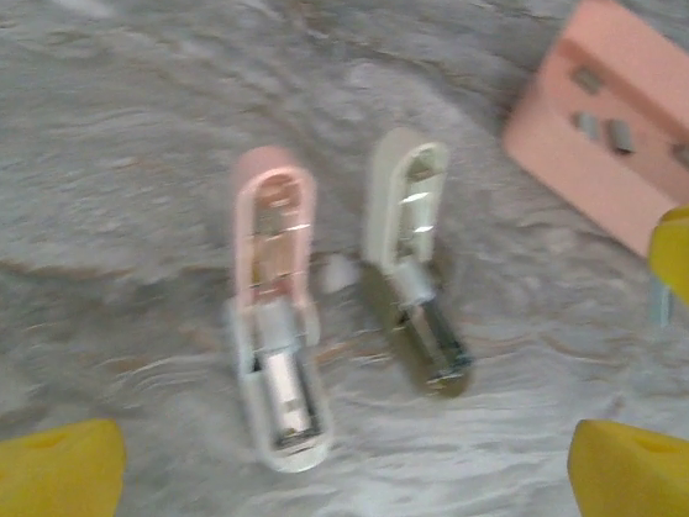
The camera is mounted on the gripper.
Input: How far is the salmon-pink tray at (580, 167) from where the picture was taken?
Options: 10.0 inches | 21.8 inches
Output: 10.0 inches
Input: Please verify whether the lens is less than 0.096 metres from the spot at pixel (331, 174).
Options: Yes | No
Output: No
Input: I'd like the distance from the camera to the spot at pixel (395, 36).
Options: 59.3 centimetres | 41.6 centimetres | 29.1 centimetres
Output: 29.1 centimetres
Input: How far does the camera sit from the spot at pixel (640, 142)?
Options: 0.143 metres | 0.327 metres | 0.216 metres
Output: 0.327 metres
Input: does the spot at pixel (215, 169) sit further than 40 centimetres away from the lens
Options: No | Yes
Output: No
